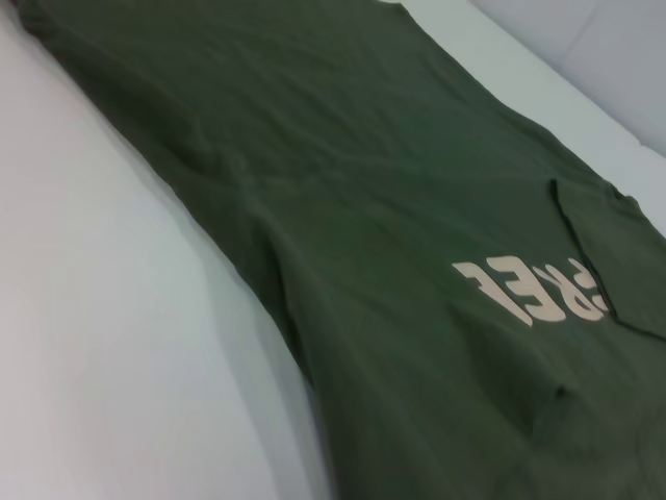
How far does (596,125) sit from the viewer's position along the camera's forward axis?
84.4cm

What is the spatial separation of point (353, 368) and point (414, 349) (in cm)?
5.2

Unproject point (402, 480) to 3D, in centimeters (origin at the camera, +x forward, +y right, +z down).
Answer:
(22.2, 2.6, 7.9)

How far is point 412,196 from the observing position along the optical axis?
0.422m

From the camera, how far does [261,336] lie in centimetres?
26.3

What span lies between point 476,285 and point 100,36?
0.275 metres

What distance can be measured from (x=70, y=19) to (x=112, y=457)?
30.3cm

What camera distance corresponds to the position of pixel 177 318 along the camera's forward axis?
249 millimetres

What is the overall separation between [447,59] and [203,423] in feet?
2.042

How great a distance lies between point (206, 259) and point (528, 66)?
2.598 ft

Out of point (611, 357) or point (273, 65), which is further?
point (273, 65)

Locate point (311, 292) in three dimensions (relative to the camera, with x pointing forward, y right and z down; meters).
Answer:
(0.271, -0.006, 0.016)

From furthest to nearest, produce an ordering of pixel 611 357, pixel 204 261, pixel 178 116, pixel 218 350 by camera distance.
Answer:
pixel 611 357 → pixel 178 116 → pixel 204 261 → pixel 218 350

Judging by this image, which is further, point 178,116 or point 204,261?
point 178,116

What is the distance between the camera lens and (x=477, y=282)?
0.369 meters

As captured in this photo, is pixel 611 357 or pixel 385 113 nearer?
pixel 611 357

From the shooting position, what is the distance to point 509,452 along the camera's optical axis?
0.268 metres

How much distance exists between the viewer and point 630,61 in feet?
3.043

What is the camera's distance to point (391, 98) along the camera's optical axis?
556 mm

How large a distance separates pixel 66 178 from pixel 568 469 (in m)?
0.254

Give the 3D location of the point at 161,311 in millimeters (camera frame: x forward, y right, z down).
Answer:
(248, -64, 23)

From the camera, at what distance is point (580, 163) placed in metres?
0.630

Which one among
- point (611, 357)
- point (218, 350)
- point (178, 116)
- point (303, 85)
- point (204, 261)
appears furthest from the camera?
point (303, 85)
